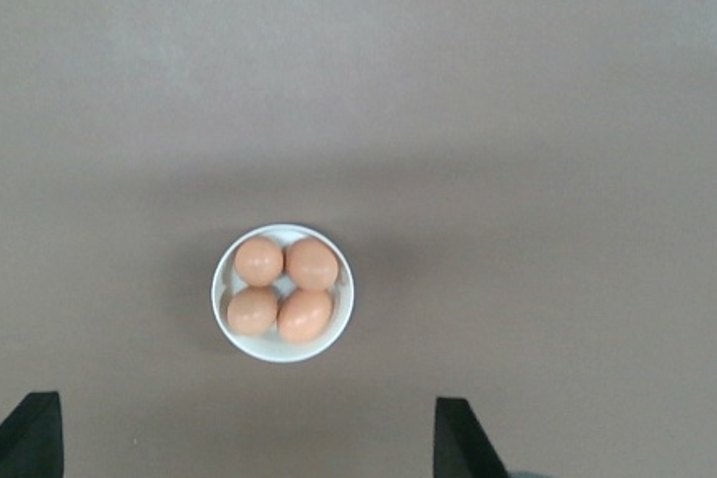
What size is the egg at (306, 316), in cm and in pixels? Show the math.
Actual size ≈ 4.3 cm
Edges: (279, 316), (329, 316)
Size in the image = 329 - 279 = 50 px
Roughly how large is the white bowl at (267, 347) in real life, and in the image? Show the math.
Actual size ≈ 12.0 cm
Edges: (211, 293), (352, 293)
Size in the image = 352 - 211 = 141 px
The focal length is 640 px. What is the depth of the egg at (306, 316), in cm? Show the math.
Distance = focal length × actual size / size in the image = 640 × 4.3 / 50 = 55.0 cm
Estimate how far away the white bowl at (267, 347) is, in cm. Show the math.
Distance = focal length × actual size / size in the image = 640 × 12.0 / 141 = 54.5 cm
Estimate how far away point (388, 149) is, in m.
0.56
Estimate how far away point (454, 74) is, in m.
0.56
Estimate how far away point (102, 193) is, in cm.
56.1
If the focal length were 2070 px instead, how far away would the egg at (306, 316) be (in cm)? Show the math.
Distance = focal length × actual size / size in the image = 2070 × 4.3 / 50 = 178.0 cm
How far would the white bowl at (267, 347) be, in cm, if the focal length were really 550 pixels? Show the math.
Distance = focal length × actual size / size in the image = 550 × 12.0 / 141 = 46.8 cm
